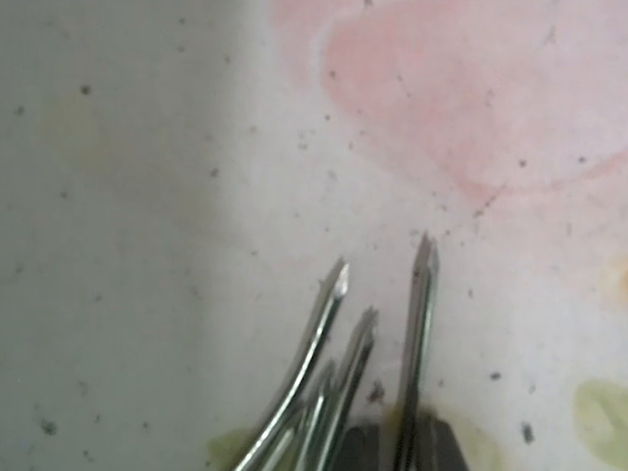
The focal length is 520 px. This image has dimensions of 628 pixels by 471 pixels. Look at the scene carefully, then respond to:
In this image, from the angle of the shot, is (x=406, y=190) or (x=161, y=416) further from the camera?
(x=161, y=416)

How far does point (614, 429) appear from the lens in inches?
3.71

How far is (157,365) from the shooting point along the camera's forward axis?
4.13 inches

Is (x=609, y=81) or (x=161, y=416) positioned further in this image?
(x=161, y=416)

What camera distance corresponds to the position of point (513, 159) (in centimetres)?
8.3

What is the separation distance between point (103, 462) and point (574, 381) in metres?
0.089

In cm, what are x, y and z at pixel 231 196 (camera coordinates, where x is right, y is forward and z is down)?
(-1.3, 9.3, -0.7)

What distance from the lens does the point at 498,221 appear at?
0.283 feet

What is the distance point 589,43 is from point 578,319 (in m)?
0.045

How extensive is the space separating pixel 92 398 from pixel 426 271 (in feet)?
0.216

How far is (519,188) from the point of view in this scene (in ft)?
0.275

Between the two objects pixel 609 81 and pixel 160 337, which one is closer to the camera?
pixel 609 81

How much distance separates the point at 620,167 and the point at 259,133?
61mm

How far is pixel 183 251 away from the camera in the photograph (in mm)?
97

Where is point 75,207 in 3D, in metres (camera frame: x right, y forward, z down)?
(-0.040, 0.098, -0.005)

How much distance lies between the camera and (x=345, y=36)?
0.081m

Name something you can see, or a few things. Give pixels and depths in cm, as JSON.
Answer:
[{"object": "desk", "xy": [550, 26], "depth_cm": 7.5}]

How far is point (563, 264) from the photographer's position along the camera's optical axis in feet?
0.284
